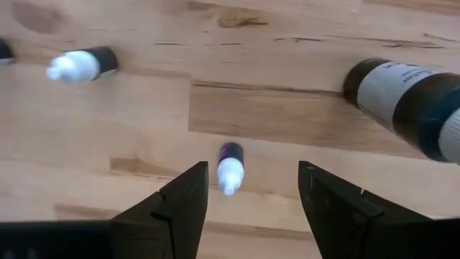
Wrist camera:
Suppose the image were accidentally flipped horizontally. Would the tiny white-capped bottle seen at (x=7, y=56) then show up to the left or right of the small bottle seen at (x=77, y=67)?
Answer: right
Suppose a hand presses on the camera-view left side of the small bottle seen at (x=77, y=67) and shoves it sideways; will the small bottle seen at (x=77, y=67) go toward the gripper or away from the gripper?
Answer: toward the gripper
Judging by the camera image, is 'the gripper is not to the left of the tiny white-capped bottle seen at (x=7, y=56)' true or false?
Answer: true
